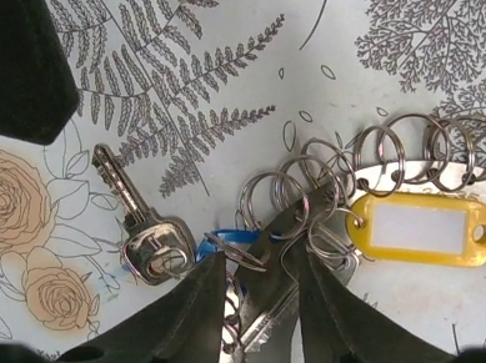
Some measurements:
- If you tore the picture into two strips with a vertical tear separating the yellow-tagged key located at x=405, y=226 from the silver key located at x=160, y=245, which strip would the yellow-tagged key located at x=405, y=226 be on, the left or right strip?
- right
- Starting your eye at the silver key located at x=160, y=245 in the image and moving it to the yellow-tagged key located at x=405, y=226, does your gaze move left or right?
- right
